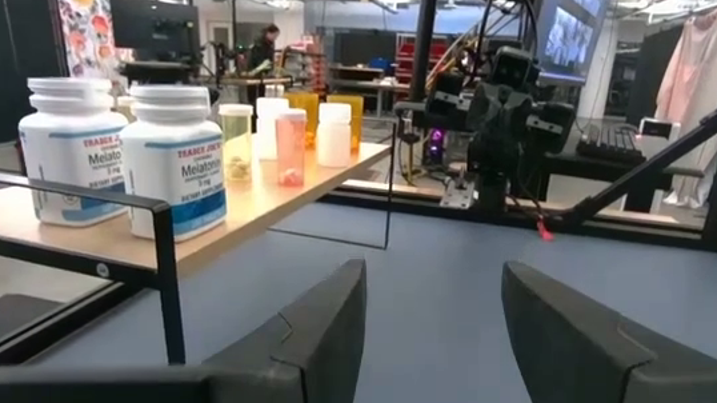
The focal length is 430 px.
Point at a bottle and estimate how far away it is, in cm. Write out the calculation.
Pixel: (172, 139)
Endpoints: (168, 86), (177, 241)
Apparent size = √((177 - 168)² + (241 - 86)²) = 155 px
Real size ≈ 8.7 cm
Distance = focal length × real size / apparent size = 430 × 8.7 / 155 = 24.1 cm
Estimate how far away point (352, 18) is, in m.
3.842
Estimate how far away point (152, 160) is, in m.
0.235
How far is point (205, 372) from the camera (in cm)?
3.4
